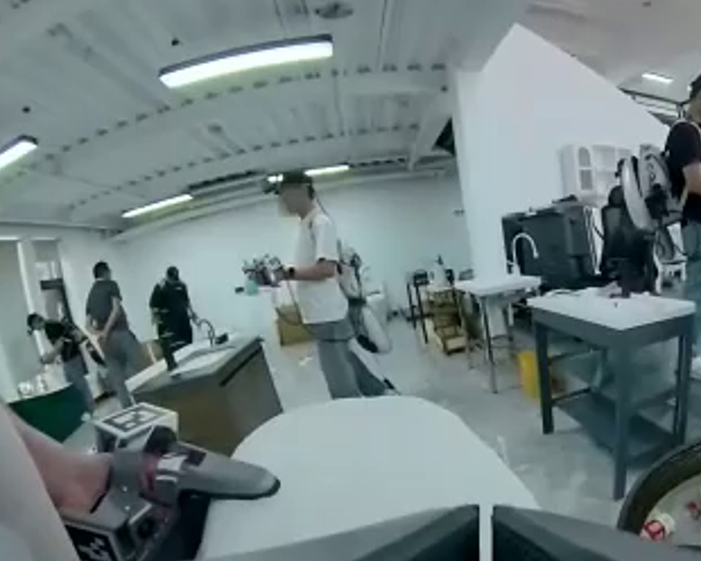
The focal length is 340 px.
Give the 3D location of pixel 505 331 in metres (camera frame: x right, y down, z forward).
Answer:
(1.311, 0.422, 2.730)

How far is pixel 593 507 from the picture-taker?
909mm

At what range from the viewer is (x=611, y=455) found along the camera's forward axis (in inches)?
44.72

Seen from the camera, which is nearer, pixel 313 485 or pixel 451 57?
pixel 313 485

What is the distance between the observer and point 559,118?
11.633 feet

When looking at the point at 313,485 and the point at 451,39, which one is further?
the point at 451,39

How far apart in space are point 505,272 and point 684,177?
199.2 cm

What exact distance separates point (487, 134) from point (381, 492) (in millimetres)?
3327

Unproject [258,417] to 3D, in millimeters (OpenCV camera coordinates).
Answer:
(-556, 749, 1965)

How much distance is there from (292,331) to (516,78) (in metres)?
4.821

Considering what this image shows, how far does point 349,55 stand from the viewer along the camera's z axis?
2.972 metres

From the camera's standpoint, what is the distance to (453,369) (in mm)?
2960

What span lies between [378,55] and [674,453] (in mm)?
3545

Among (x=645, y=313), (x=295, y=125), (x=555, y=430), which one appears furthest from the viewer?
(x=295, y=125)

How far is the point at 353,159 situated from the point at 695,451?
18.746 feet

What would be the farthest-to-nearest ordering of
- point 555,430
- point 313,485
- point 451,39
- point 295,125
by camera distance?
point 295,125
point 451,39
point 555,430
point 313,485

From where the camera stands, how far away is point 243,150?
504.8 centimetres

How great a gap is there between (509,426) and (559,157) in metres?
3.379

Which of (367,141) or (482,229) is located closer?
(482,229)

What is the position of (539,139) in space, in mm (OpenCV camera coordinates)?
(2026, -1744, 3501)

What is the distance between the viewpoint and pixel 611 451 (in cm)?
116.8

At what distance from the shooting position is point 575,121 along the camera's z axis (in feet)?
11.690

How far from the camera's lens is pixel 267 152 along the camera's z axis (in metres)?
5.233
